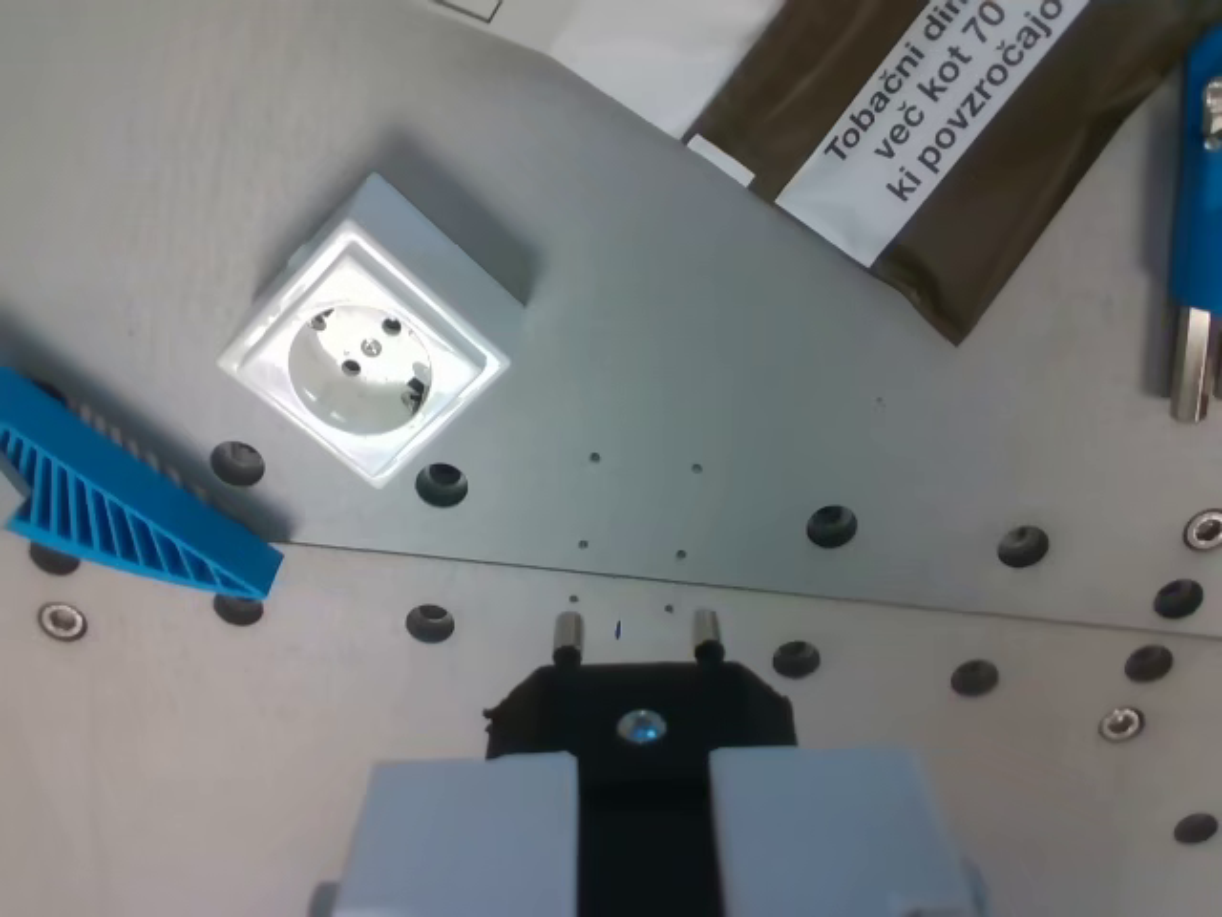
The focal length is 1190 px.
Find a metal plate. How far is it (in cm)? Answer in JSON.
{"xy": [184, 138], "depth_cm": 34.8}
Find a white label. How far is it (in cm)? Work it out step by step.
Position in the image: (965, 56)
Opposite edges: (884, 62), (974, 137)
Apparent span = √((974 - 884)² + (137 - 62)²) = 117 px
Physical span ≈ 3.2 cm
Distance = focal length · physical span / apparent span = 1190 · 3.2 / 117 = 32.5 cm
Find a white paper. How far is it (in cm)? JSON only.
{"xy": [659, 56], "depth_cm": 33.2}
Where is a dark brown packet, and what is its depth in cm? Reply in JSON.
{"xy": [961, 247], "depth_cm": 34.4}
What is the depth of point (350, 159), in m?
0.352
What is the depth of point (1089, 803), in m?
0.479
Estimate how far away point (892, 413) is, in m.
0.395
